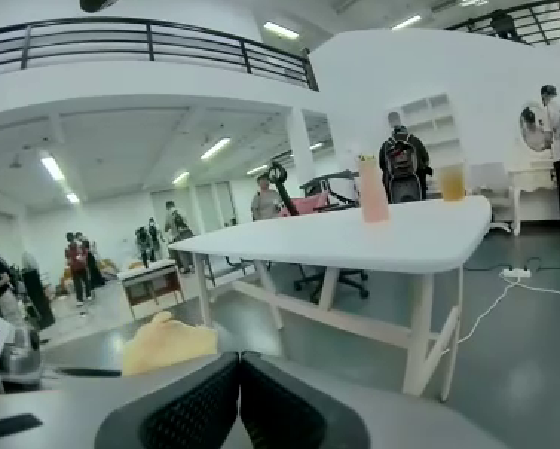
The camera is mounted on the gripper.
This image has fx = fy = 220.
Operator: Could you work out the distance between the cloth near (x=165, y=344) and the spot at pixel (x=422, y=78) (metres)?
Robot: 4.00
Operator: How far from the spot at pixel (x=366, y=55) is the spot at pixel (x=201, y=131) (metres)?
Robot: 3.10
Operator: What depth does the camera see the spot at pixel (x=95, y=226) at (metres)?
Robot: 4.29
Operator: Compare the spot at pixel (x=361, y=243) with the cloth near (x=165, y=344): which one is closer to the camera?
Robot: cloth near (x=165, y=344)
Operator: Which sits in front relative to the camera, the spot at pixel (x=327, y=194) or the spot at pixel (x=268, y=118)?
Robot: spot at pixel (x=327, y=194)
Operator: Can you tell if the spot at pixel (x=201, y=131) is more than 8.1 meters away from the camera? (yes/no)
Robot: no
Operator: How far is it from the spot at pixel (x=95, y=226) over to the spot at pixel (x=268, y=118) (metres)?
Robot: 4.64
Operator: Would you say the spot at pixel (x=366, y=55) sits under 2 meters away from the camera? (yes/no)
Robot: no
